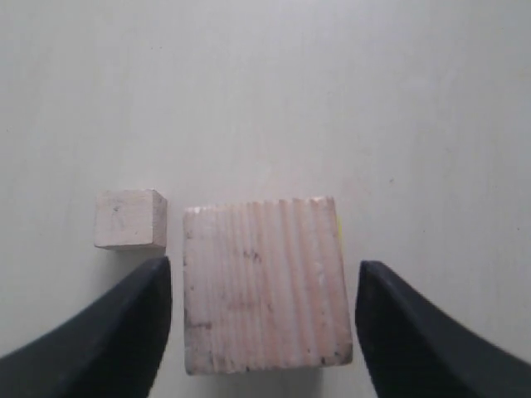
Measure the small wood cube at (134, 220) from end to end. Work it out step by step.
Actual size ≈ 5.0 cm
Endpoints: (95, 220), (166, 220)
Apparent size = 166 − 95 = 71 px
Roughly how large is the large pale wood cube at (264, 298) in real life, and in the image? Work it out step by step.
Actual size ≈ 4.8 cm
Endpoints: (257, 203), (270, 368)
Apparent size = √((270 − 257)² + (368 − 203)²) = 166 px
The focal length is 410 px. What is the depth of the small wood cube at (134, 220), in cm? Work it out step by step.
Depth = focal length × actual size ÷ apparent size = 410 × 5.0 ÷ 71 = 28.9 cm
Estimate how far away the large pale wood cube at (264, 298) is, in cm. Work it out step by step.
Depth = focal length × actual size ÷ apparent size = 410 × 4.8 ÷ 166 = 11.9 cm
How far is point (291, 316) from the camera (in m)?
0.12
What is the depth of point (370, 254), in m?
0.31
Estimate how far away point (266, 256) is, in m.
0.12
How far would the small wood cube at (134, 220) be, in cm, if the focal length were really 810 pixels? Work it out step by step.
Depth = focal length × actual size ÷ apparent size = 810 × 5.0 ÷ 71 = 57.0 cm
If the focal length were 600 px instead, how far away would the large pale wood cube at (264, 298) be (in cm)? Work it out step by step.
Depth = focal length × actual size ÷ apparent size = 600 × 4.8 ÷ 166 = 17.3 cm
